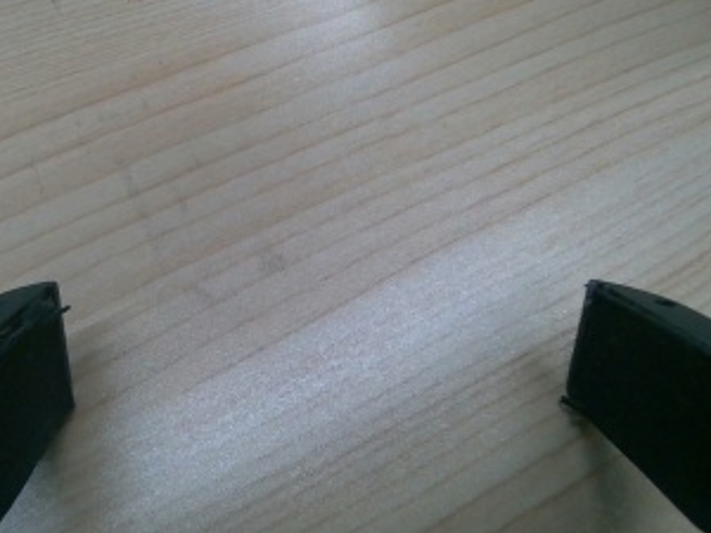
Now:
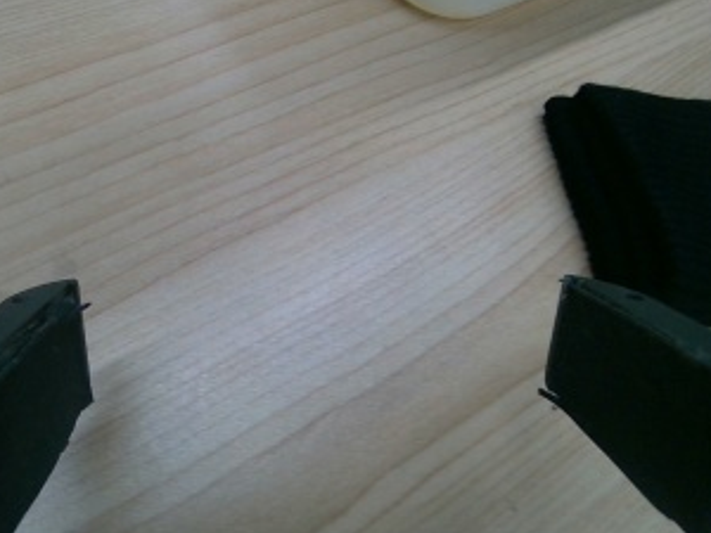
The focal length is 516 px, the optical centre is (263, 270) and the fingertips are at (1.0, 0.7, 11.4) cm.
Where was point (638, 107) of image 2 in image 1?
out of view
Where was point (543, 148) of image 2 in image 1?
out of view
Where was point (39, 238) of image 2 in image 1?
[239, 228]
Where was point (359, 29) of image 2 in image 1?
out of view
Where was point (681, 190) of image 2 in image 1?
out of view
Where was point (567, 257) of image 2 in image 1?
out of view
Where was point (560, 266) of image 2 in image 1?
out of view
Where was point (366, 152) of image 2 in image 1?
[611, 132]
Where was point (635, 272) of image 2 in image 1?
out of view
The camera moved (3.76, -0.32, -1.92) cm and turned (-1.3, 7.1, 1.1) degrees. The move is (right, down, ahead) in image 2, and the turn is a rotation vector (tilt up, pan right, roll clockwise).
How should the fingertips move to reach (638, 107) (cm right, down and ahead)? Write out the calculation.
Same point in image 1: out of view, so can't triangulate
Depth ≈ 15.7 cm
Right of the camera = (x - centre x) · depth / focal length = (638 - 263) · 15.7 / 516 = 11.4 cm
Down from the camera = (y - centre y) · depth / focal length = (107 - 270) · 15.7 / 516 = -5.0 cm
Offset = (right, down, depth) - fingertips = (11.4, -5.0, 15.7) - (1.0, 0.7, 11.4) = (10.4, -5.7, 4.3) cm
Between the fingers? no
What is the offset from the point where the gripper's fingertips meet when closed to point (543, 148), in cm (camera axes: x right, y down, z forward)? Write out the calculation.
Same point in image 1: out of view, so can't triangulate
Depth ≈ 15.9 cm
Right of the camera = (x - centre x) · depth / focal length = (543 - 263) · 15.9 / 516 = 8.6 cm
Down from the camera = (y - centre y) · depth / focal length = (148 - 270) · 15.9 / 516 = -3.8 cm
Offset = (right, down, depth) - fingertips = (8.6, -3.8, 15.9) - (1.0, 0.7, 11.4) = (7.6, -4.5, 4.5) cm
Between the fingers? no
